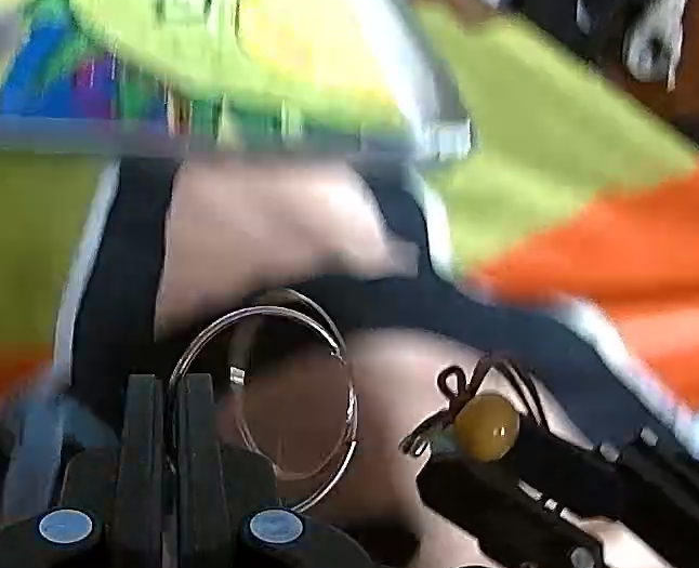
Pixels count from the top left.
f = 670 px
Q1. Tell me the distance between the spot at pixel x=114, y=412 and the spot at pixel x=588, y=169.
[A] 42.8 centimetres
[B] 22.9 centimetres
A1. [A]

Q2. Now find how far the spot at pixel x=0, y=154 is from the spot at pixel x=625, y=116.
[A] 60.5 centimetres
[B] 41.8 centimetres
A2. [A]

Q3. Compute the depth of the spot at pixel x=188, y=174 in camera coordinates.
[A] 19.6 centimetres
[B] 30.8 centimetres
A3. [B]

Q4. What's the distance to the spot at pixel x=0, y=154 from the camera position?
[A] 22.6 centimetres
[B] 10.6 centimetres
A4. [A]

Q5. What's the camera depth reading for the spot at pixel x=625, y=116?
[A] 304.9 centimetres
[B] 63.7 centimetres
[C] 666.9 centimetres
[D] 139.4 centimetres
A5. [B]

